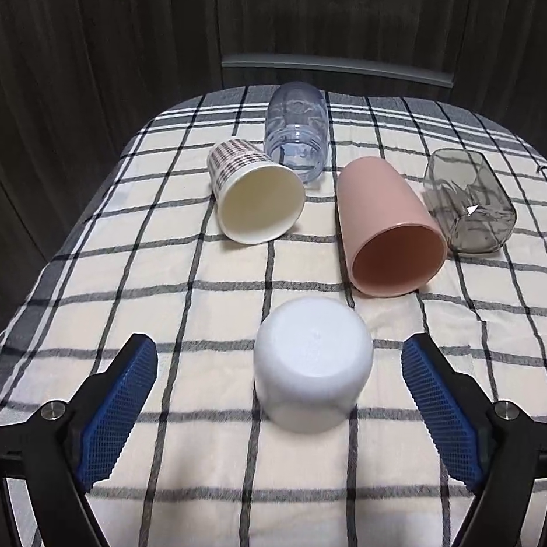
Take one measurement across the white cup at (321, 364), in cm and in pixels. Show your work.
Actual size: about 6.0 cm
Edges: (253, 364), (372, 364)
Size in pixels = 372 - 253 = 119 px
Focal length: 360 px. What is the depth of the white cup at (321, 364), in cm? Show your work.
Distance from the camera = focal length * actual size / size in pixels = 360 * 6.0 / 119 = 18.2 cm
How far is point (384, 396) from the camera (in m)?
0.214
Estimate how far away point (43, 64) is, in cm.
63.5
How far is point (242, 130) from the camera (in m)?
0.442
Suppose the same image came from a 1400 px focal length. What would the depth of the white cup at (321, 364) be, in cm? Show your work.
Distance from the camera = focal length * actual size / size in pixels = 1400 * 6.0 / 119 = 70.6 cm
